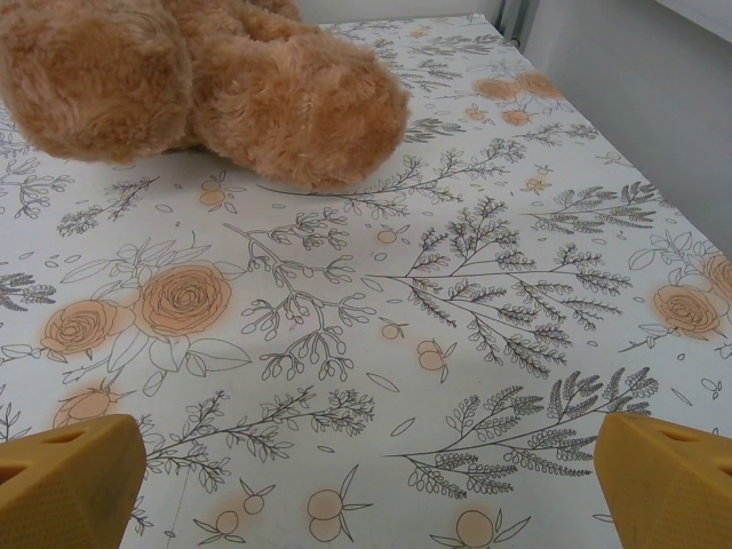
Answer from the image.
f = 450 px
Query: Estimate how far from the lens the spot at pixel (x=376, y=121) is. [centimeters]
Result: 18.3 centimeters
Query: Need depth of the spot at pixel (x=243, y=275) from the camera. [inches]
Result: 8.0 inches
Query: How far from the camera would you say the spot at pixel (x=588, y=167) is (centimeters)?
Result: 26.8 centimeters
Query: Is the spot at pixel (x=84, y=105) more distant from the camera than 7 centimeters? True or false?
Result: true
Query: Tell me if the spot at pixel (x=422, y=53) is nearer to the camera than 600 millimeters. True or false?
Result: true
